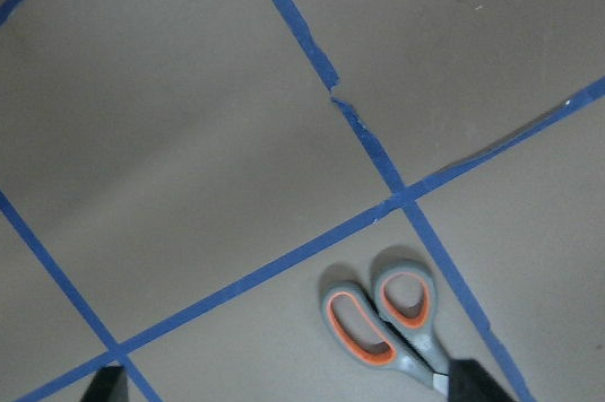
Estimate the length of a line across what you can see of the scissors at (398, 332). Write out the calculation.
Actual size ~ 6.2 cm
Opposite edges: (341, 344), (432, 326)
Size in the image = sqrt((432 - 341)**2 + (344 - 326)**2) = 93 px
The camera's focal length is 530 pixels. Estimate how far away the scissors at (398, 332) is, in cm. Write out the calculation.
Depth = focal length * actual size / size in the image = 530 * 6.2 / 93 = 35.3 cm
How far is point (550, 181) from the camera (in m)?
0.32
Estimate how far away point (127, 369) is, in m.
0.40
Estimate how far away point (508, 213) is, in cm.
32.9
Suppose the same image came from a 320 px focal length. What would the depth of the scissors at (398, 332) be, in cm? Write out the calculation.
Depth = focal length * actual size / size in the image = 320 * 6.2 / 93 = 21.3 cm
